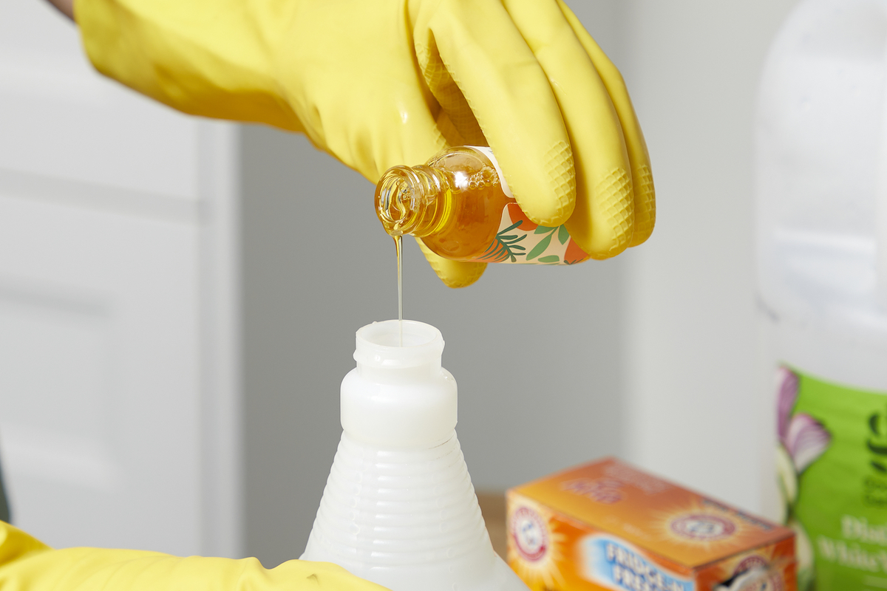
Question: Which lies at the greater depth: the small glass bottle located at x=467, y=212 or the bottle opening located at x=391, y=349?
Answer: The small glass bottle

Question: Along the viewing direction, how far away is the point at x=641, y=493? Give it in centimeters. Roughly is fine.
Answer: 54 cm

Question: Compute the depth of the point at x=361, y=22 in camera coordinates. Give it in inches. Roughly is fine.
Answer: 22 in

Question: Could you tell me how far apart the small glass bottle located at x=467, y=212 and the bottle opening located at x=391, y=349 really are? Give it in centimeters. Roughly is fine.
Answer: 8 cm

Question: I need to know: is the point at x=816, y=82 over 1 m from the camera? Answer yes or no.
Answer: No

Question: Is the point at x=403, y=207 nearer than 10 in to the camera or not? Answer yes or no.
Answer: No

